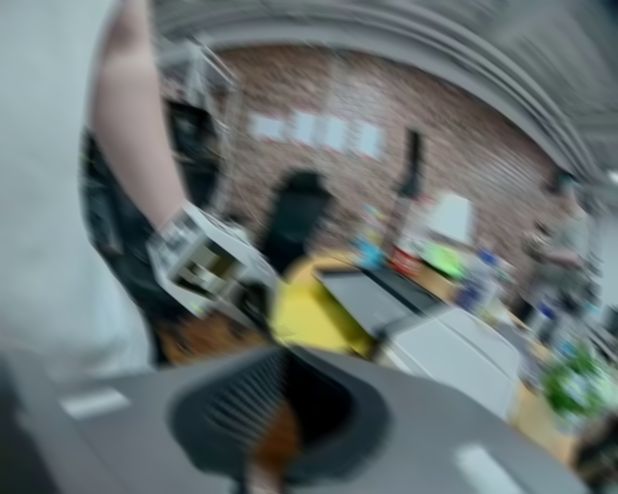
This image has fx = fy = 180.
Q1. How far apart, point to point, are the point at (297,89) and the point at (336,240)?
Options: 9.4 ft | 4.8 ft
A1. 4.8 ft

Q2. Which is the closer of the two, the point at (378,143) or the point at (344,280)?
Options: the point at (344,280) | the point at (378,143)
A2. the point at (344,280)

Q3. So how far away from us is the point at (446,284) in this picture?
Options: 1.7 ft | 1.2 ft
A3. 1.7 ft

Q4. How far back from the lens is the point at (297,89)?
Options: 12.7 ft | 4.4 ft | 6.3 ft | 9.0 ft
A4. 4.4 ft

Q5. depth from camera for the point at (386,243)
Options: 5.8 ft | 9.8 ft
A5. 5.8 ft

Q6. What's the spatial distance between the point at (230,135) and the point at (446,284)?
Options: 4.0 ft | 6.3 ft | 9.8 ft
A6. 6.3 ft

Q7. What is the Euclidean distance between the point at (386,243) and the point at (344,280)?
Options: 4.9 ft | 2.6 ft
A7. 4.9 ft

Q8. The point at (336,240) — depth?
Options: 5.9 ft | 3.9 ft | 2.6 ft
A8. 5.9 ft

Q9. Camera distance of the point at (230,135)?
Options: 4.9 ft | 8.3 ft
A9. 4.9 ft

